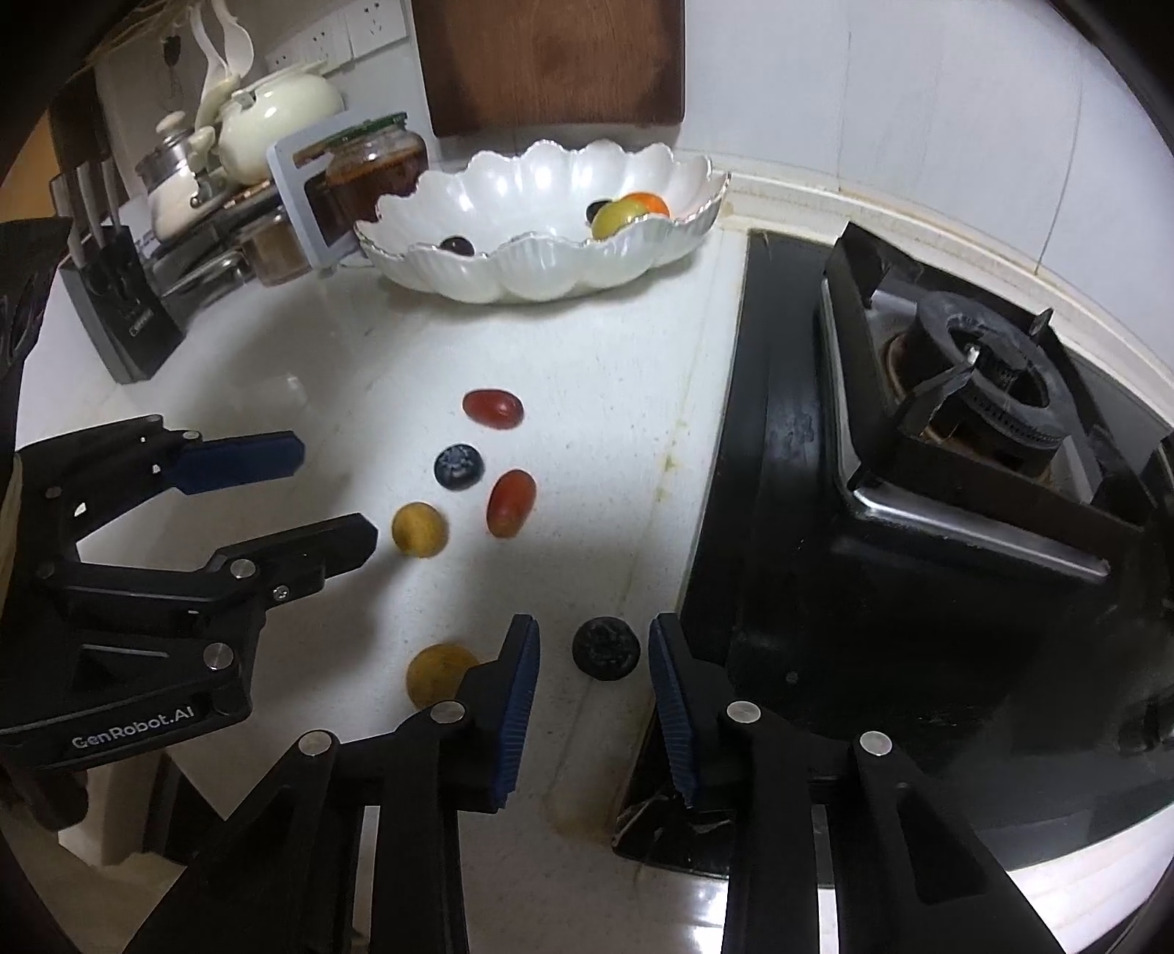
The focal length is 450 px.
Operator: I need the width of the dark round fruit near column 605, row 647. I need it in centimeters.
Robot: 2.2 cm.
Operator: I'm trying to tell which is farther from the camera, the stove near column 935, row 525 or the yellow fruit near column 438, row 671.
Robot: The stove.
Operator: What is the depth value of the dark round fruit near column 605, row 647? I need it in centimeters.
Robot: 14.2 cm.
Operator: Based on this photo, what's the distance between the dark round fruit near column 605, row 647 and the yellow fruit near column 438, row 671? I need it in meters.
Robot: 0.055 m.
